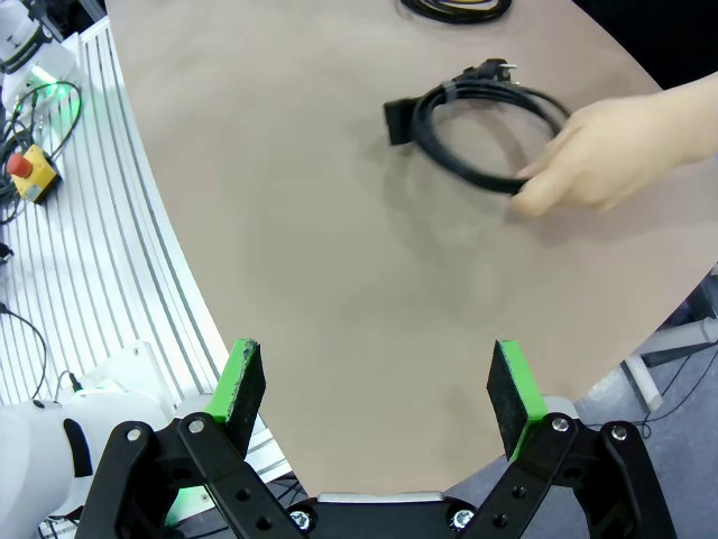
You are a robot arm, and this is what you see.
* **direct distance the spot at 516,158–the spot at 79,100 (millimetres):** 811
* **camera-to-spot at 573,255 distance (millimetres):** 343
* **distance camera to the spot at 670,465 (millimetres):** 1007
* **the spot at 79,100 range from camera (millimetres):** 626
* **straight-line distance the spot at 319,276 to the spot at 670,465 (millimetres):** 1447
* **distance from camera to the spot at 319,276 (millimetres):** 355
